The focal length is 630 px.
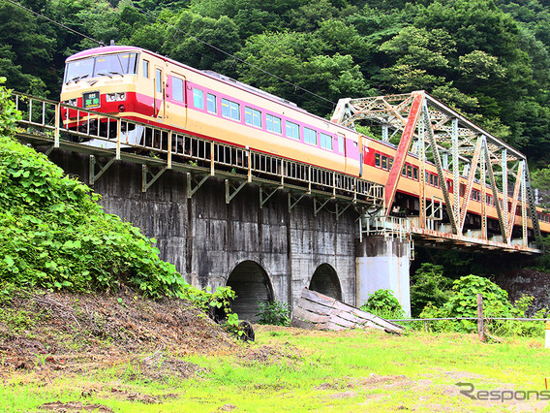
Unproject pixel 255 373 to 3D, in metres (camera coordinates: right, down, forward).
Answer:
(-0.34, 2.88, 10.90)

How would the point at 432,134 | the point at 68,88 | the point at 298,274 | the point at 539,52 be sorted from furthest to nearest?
the point at 539,52 → the point at 432,134 → the point at 298,274 → the point at 68,88

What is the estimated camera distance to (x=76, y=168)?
16.0 metres

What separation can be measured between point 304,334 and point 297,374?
836 centimetres

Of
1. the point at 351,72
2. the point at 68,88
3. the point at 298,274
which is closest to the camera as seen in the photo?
the point at 68,88

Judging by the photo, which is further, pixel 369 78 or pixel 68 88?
pixel 369 78

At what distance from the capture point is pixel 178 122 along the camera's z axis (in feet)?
65.9

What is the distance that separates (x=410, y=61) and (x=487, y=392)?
53859mm

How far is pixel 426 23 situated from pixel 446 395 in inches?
2369

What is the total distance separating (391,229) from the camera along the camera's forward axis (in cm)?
3047

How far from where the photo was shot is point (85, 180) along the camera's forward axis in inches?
640

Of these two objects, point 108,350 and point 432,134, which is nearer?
point 108,350

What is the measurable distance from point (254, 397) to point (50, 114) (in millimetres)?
41806

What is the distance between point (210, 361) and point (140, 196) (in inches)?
306

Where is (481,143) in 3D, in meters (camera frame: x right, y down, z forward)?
(13.96, -4.22, 42.87)

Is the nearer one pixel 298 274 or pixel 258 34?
pixel 298 274

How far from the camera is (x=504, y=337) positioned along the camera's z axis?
19.8 meters

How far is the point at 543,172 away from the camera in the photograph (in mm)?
57075

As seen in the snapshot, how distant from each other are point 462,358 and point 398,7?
65.0 metres

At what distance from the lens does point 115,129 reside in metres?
18.3

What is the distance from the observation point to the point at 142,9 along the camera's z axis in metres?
76.0

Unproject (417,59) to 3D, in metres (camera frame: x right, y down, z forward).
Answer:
(13.57, -13.94, 60.27)

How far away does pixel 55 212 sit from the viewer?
12.7 m
